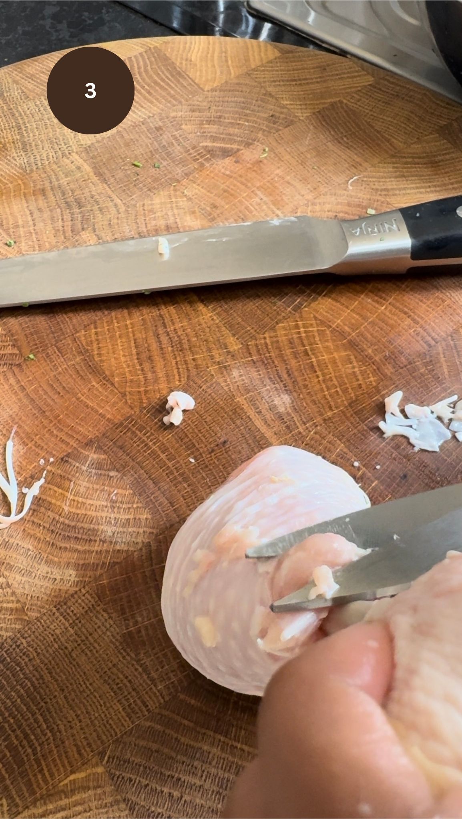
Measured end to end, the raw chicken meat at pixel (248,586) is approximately 2.7 inches.
